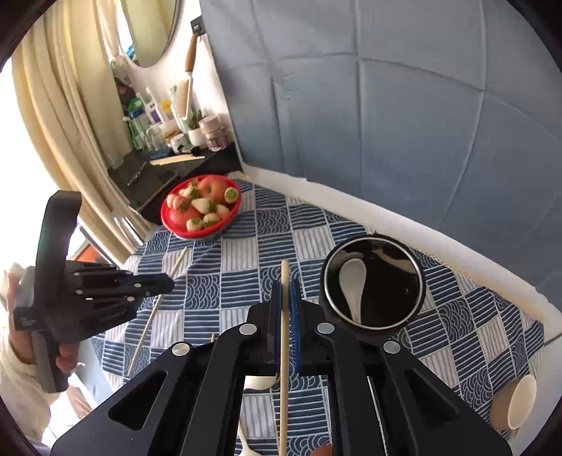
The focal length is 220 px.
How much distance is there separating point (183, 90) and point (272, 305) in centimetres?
56.3

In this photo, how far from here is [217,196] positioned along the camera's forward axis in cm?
42.8

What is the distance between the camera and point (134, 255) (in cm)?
45.6

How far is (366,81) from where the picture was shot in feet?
0.880

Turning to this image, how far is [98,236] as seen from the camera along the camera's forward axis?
82.7cm

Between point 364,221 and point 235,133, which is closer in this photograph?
point 364,221

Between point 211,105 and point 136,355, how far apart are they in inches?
26.60

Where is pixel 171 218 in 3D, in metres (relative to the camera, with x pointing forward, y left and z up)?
(0.408, 0.226, 0.032)

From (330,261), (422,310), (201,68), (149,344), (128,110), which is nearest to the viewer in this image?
(330,261)

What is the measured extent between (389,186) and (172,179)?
1.740 feet

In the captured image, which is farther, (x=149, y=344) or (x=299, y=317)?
(x=149, y=344)

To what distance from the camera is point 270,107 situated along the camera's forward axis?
17.15 inches

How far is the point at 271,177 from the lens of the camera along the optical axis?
0.608 meters

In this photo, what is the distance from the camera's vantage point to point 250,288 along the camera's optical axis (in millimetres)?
371

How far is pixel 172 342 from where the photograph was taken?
313 millimetres

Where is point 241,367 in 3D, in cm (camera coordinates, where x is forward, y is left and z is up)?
(6.3, 1.3, -4.6)

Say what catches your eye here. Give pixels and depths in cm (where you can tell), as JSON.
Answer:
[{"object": "small pale cup", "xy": [519, 403]}, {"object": "white spoon", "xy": [352, 281], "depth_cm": 23.7}, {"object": "blue padded wall", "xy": [386, 123], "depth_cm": 30.2}, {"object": "dark metal cup", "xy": [372, 281], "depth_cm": 24.0}]

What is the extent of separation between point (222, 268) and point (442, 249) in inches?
18.28
